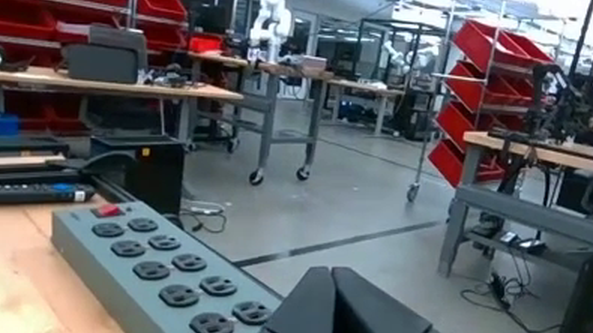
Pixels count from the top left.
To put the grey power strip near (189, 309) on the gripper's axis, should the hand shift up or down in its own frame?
Down.
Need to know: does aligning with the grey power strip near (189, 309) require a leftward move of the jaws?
yes
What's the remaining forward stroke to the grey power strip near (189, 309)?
Roughly 9.2 inches.
